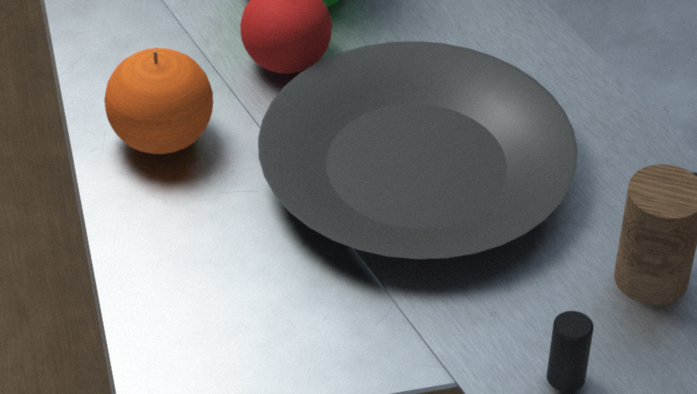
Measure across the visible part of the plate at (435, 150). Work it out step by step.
Real size ≈ 21.5 cm
Endpoints: (258, 150), (577, 150)
Size in pixels = 577 - 258 = 319 px
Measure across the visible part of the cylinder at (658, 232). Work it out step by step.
Real size ≈ 9.2 cm
Endpoints: (647, 304), (670, 165)
Size in pixels = √((670 - 647)² + (304 - 165)²) = 141 px
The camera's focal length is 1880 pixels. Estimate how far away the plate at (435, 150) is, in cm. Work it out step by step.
Distance = focal length × real size / size in pixels = 1880 × 21.5 / 319 = 126.7 cm
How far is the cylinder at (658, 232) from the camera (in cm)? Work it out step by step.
Distance = focal length × real size / size in pixels = 1880 × 9.2 / 141 = 122.7 cm
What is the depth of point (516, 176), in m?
1.27
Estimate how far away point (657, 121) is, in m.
1.32
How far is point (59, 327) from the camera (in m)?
2.31
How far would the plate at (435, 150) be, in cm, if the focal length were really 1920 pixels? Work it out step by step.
Distance = focal length × real size / size in pixels = 1920 × 21.5 / 319 = 129.4 cm
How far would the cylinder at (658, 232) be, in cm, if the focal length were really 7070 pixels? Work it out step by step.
Distance = focal length × real size / size in pixels = 7070 × 9.2 / 141 = 461.3 cm
